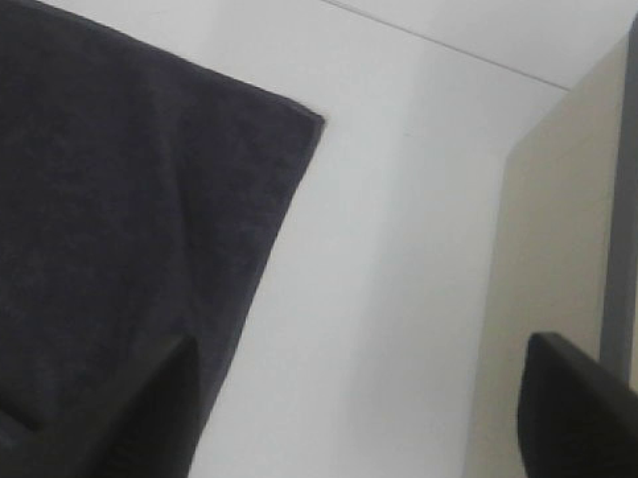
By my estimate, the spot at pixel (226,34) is 0.502 m from the camera.
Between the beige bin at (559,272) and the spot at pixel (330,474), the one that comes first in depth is the beige bin at (559,272).
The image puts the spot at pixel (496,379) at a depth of 0.438 m.
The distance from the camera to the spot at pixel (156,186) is 0.472 m.
